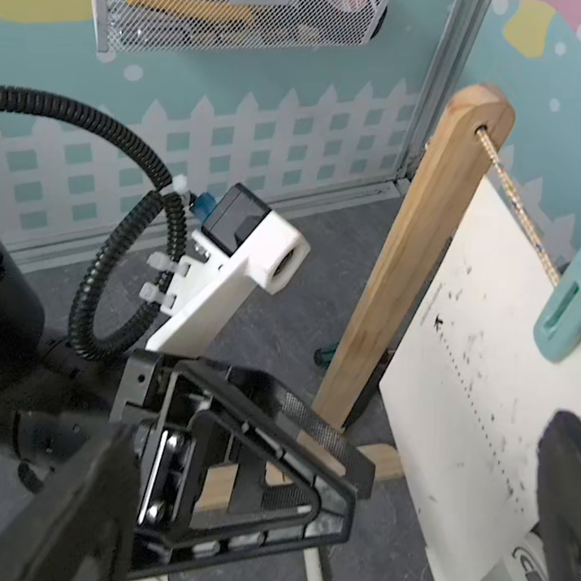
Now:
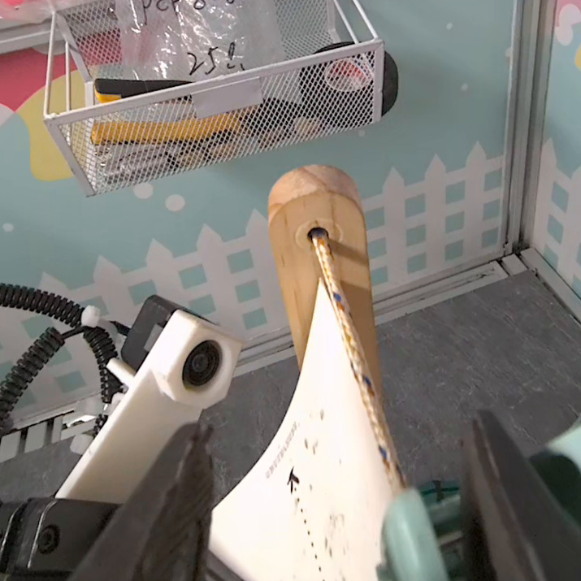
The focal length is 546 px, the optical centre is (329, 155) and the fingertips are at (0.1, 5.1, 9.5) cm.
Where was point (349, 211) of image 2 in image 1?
[507, 119]
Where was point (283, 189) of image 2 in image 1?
[473, 95]
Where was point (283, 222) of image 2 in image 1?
[470, 118]
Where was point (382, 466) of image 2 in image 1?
[547, 283]
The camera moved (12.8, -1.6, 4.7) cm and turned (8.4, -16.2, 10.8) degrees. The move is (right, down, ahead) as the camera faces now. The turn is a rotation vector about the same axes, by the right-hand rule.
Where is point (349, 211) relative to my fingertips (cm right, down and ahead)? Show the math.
In image 1: (507, 119)
Lens distortion: small
Without the rotation = (507, 119) rotated by (-8.4, 16.2, -10.8) degrees = (695, 146)
Shift in x = 695 - 349 = 346 px
Pixels from centre = 695 - 329 = 366 px
Depth = (focal length · move right - pixels from centre · move ahead) / shift = (546 · 12.8 - 366 · 4.7) / 346 = (6988.8 - 1720.2) / 346 = 5268.6 / 346 = 15.2 cm
Right of the camera = (x - centre x) · depth / focal length = (349 - 329) · 15.2 / 546 = 0.6 cm
Down from the camera = (y - centre y) · depth / focal length = (211 - 155) · 15.2 / 546 = 1.6 cm
From the fingertips = (right, down, depth) - fingertips = (0.6, 1.6, 15.2) - (0.1, 5.1, 9.5) = (0.5, -3.5, 5.7) cm
Between the fingers? no
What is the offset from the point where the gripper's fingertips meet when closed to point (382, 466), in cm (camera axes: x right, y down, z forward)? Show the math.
In image 1: (547, 283)
Lens distortion: small
Without the rotation = (547, 283) rotated by (-8.4, 16.2, -10.8) degrees = (807, 333)
Shift in x = 807 - 382 = 425 px
Pixels from centre = 807 - 329 = 478 px
Depth = (focal length · move right - pixels from centre · move ahead) / shift = (546 · 12.8 - 478 · 4.7) / 425 = (6988.8 - 2246.6) / 425 = 4742.2 / 425 = 11.2 cm
Right of the camera ≈ 1.1 cm
Down from the camera ≈ 6.0 cm
From the fingertips = (right, down, depth) - fingertips = (1.1, 6.0, 11.2) - (0.1, 5.1, 9.5) = (1.0, 0.9, 1.7) cm
Between the fingers? maybe
